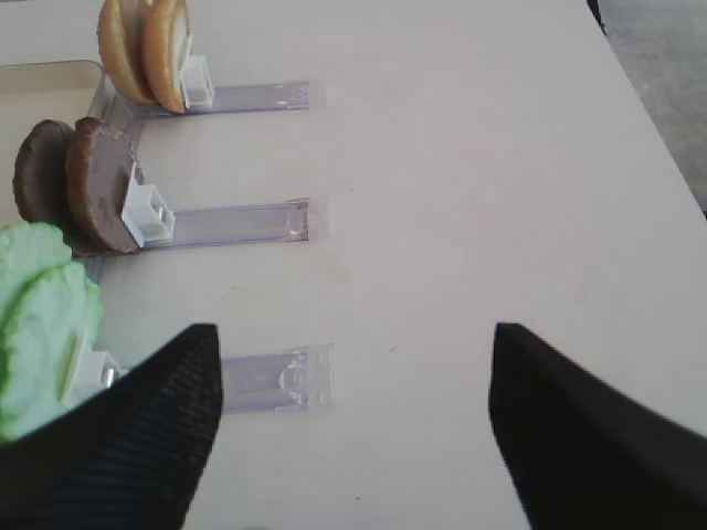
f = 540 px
**Horizontal alignment with the lettuce located at <39, 320> requires moving which way, left or right?**
Left

**i need the depth for the lettuce located at <39, 320>
Give it in cm. A rough figure will do.**
26cm

